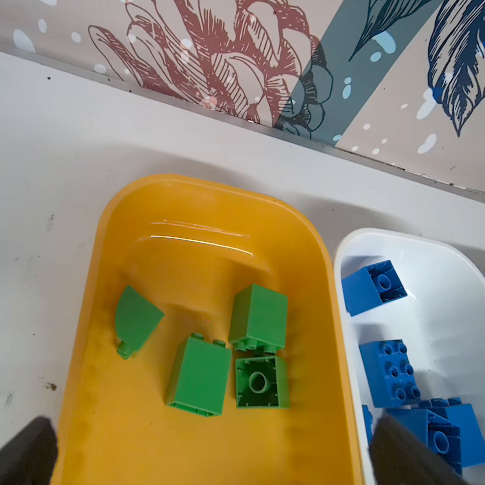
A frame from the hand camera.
> From the camera's view, can you rule out the blue brick @ (452, 409) being to the left of the blue lego @ (374, 285)?
yes
> If this photo were mirrored left-to-right, would the blue brick @ (452, 409) then appear to the right of the blue lego @ (374, 285)?
no
> Which way should I slide the crop box to centre the yellow tub @ (162, 474), left or right?
left
